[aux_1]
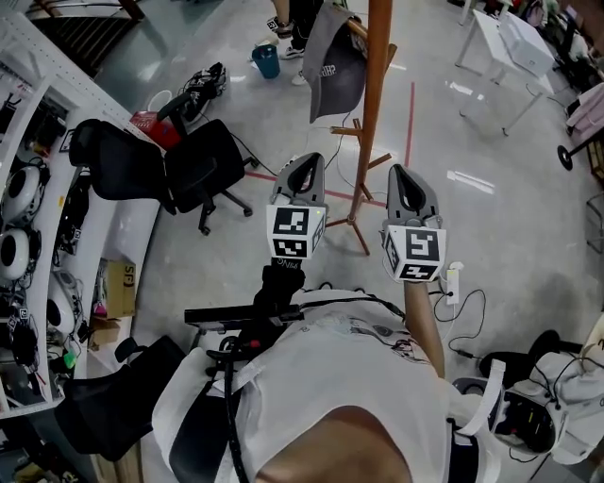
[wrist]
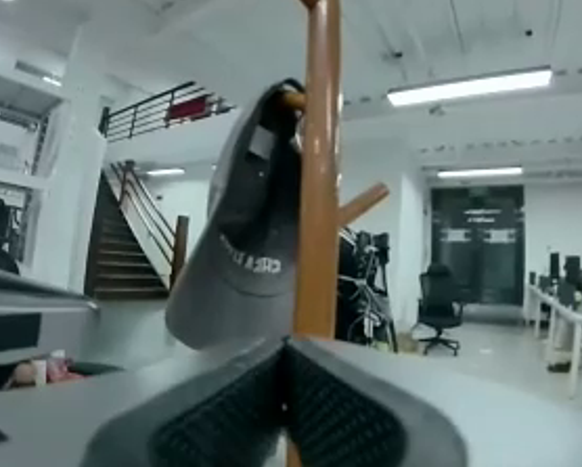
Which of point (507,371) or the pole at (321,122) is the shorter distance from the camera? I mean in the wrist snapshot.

The pole at (321,122).

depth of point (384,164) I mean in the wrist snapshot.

About 4.06 m.

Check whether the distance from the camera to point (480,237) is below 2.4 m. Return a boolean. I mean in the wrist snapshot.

False

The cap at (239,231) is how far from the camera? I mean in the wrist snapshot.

About 0.33 m.

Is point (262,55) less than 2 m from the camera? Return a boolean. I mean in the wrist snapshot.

False

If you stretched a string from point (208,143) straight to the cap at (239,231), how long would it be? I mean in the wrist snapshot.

About 4.65 m.

